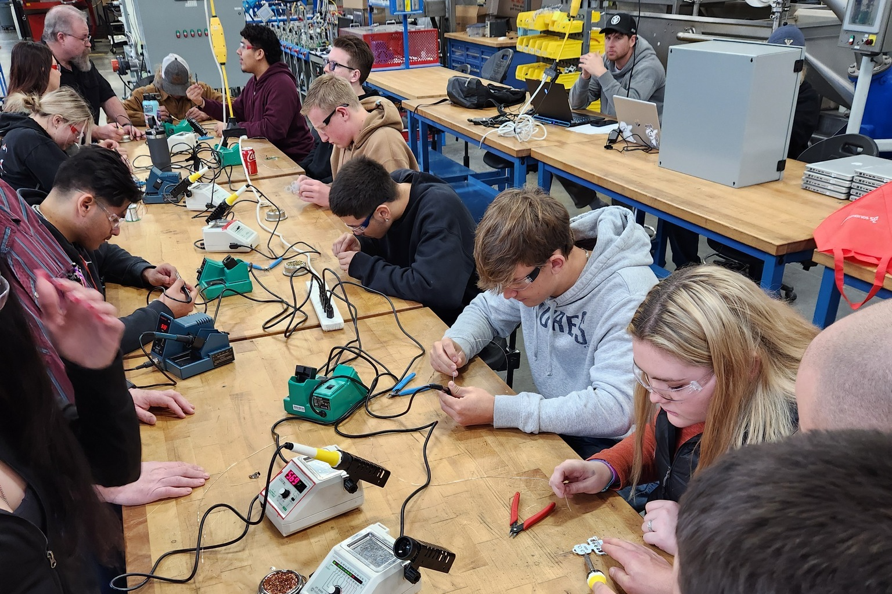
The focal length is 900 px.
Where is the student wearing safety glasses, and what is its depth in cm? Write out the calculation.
Position in the image: (554, 317)
Edges: (546, 429), (559, 202)
Size in the image = sqrt((559 - 546)^2 + (429 - 202)^2) = 227 px
Real size: about 57.5 cm
Distance from the camera = focal length * real size / size in the image = 900 * 57.5 / 227 = 228.0 cm
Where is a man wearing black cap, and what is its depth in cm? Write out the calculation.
Position in the image: (615, 78)
Edges: (577, 206), (634, 20)
Size in the image = sqrt((634 - 577)^2 + (206 - 20)^2) = 195 px
Real size: about 97.3 cm
Distance from the camera = focal length * real size / size in the image = 900 * 97.3 / 195 = 449.1 cm
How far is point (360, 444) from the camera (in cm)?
210.3
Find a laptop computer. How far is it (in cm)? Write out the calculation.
Position in the image: (556, 105)
Edges: (527, 86), (601, 123)
Size in the image = sqrt((601 - 527)^2 + (123 - 86)^2) = 83 px
Real size: about 37.5 cm
Distance from the camera = focal length * real size / size in the image = 900 * 37.5 / 83 = 406.6 cm
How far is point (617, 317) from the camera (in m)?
2.22
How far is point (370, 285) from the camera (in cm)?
271.9
